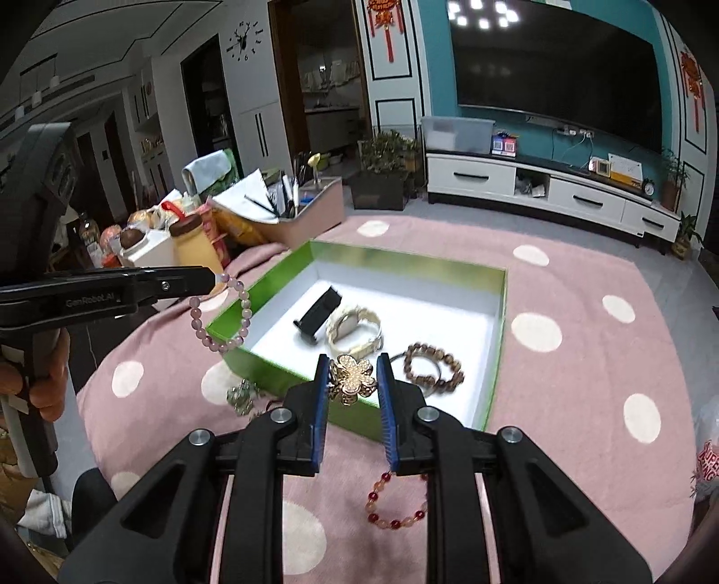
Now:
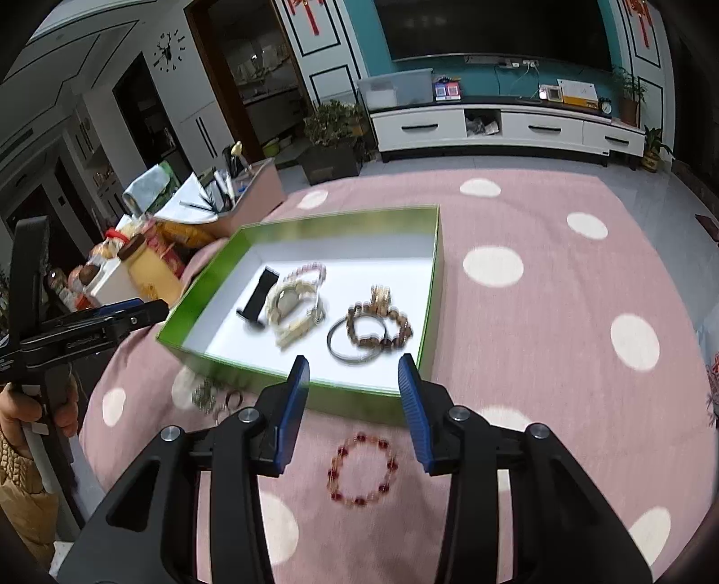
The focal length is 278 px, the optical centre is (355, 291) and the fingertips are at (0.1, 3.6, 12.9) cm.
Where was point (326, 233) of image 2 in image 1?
[389, 267]
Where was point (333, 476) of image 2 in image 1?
[373, 499]
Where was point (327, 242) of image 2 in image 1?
[389, 276]
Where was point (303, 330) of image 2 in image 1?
[360, 356]
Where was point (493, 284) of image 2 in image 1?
[535, 348]
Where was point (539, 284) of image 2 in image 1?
[573, 354]
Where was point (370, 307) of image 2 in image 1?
[429, 348]
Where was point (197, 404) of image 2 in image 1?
[232, 404]
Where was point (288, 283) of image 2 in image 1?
[353, 308]
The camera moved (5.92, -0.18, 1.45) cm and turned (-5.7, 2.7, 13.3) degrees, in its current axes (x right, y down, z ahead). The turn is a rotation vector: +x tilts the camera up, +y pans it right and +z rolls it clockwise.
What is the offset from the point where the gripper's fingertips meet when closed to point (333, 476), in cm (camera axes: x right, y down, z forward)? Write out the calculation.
Match in image 1: (373, 499)
Lens distortion: too large to triangulate
Estimated depth ≈ 18.1 cm
Right of the camera ≈ -1.8 cm
Down from the camera ≈ 14.4 cm
Offset = (right, down, depth) − fingertips = (-1.8, 14.4, 18.1) − (0.1, 3.6, 12.9) = (-1.9, 10.8, 5.2) cm
Between the fingers? no
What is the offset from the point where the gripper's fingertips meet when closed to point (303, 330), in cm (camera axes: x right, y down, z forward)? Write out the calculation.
Match in image 1: (360, 356)
Lens distortion: small
Corrected for the turn = (360, 356) rotated by (5.7, -2.7, -13.3) degrees = (358, 326)
Disparity in x = 358 − 303 = 55 px
Pixels from centre = 358 − 355 = 3 px
Depth = (focal length × move right − pixels from centre × move ahead) / disparity = (278 × 5.92 − 3 × 1.45) / 55 = (1645.76 − 4.35) / 55 = 1641.41 / 55 = 29.8 cm
Right of the camera = (x − centre x) × depth / focal length = (303 − 355) × 29.8 / 278 = -5.6 cm
Down from the camera = (y − centre y) × depth / focal length = (330 − 291) × 29.8 / 278 = 4.2 cm
Offset = (right, down, depth) − fingertips = (-5.6, 4.2, 29.8) − (0.1, 3.6, 12.9) = (-5.7, 0.6, 16.9) cm
Between the fingers? no
